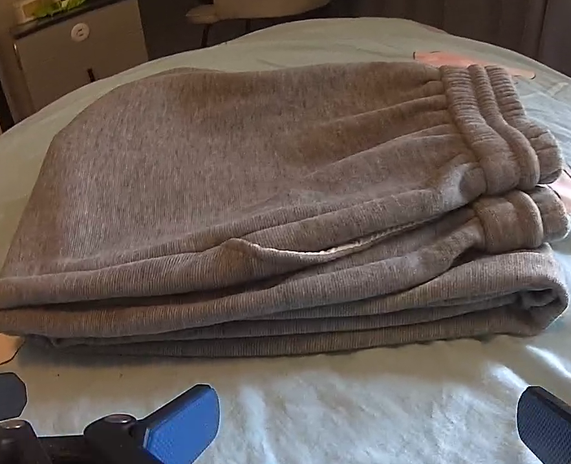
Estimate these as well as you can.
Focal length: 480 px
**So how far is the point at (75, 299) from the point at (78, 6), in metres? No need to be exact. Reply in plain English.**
The point at (78, 6) lies at a distance from the point at (75, 299) of about 1.43 metres.

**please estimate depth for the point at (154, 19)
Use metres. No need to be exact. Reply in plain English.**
The picture puts the point at (154, 19) at a depth of 1.46 metres.

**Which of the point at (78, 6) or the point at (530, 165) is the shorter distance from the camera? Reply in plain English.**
From the camera's viewpoint, the closer of the point at (78, 6) and the point at (530, 165) is the point at (530, 165).

